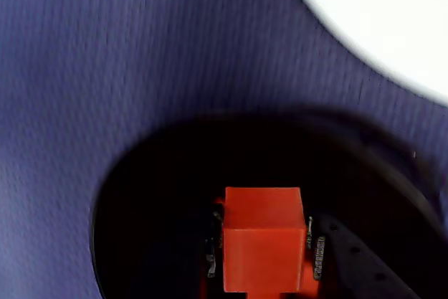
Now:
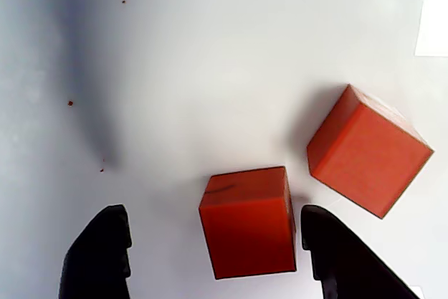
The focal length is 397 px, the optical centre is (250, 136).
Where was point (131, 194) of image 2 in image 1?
out of view
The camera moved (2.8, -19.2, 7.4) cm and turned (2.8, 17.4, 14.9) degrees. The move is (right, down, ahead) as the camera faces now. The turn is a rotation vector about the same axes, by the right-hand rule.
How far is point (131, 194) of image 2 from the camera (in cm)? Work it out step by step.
Match in image 1: out of view, so can't triangulate
Depth by eye ≈ 11.9 cm
